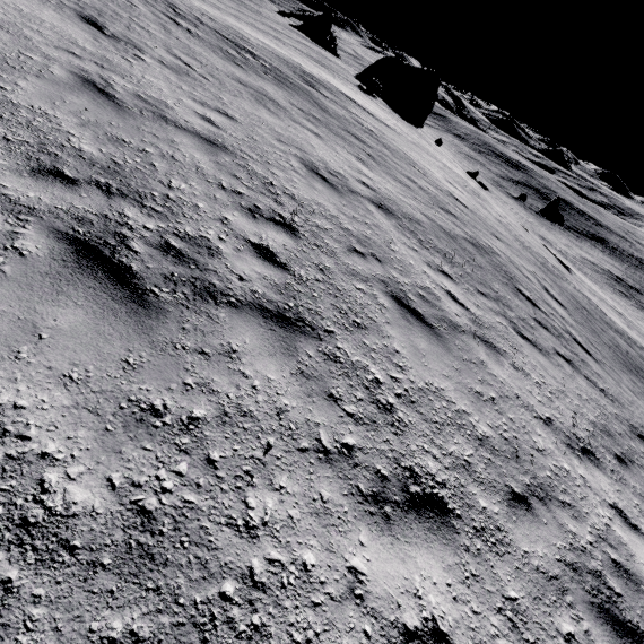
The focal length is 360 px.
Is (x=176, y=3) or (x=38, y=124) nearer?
(x=38, y=124)

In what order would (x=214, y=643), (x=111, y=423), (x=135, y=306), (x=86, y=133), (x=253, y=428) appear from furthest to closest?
(x=86, y=133) → (x=135, y=306) → (x=253, y=428) → (x=111, y=423) → (x=214, y=643)

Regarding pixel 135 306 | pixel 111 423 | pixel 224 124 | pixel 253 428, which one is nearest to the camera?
pixel 111 423

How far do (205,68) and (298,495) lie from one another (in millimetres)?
11613

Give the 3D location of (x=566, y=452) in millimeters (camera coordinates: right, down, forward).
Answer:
(3439, 1847, 5134)

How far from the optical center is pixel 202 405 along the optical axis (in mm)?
2682

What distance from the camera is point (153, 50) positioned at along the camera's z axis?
8.91 metres

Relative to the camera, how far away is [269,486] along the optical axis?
249 cm

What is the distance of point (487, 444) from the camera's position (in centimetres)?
420

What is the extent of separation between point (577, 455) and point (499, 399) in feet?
5.02

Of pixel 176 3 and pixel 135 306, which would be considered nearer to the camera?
pixel 135 306

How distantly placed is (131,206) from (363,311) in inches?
119

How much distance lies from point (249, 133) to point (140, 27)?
5.61 metres

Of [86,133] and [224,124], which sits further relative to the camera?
[224,124]

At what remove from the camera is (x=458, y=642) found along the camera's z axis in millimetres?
2386

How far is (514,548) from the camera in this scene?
10.8ft

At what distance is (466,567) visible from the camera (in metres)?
2.86

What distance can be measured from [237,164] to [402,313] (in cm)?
373

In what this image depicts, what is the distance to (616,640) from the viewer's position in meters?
3.15

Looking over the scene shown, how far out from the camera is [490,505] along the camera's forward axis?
11.5ft

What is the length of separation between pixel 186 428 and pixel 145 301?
126 centimetres

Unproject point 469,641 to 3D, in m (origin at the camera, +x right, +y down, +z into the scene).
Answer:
(1.01, 2.19, 2.43)

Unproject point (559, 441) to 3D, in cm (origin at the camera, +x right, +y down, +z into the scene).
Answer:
(344, 174, 529)
